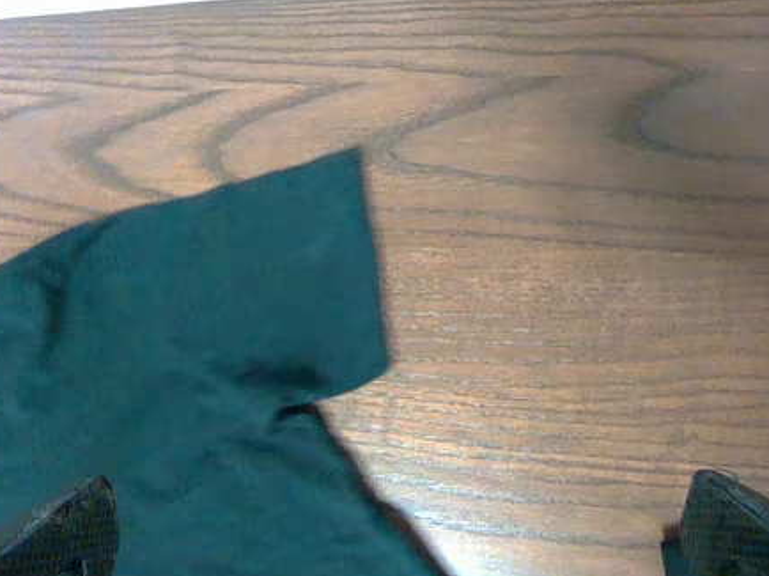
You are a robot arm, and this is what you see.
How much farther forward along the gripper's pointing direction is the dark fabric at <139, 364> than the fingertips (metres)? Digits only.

0.225

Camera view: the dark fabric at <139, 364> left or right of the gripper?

left

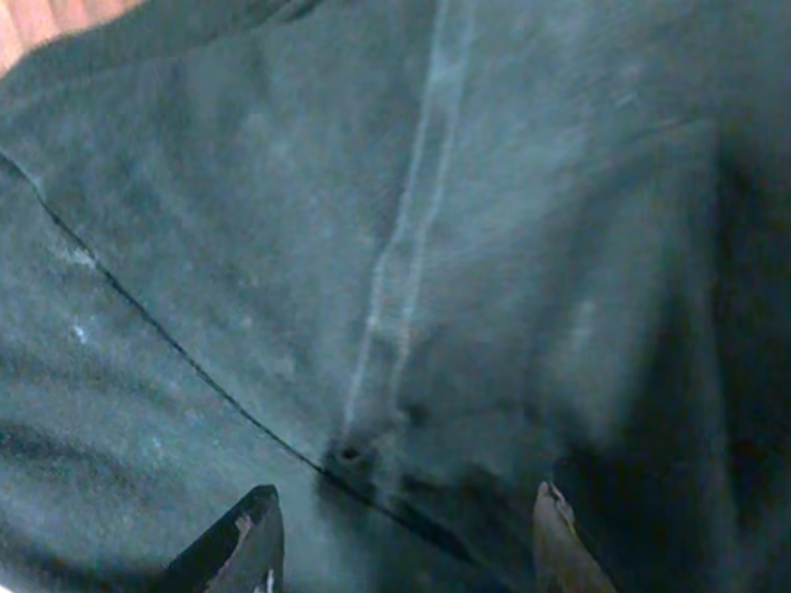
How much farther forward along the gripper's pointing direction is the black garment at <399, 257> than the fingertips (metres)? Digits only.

0.040

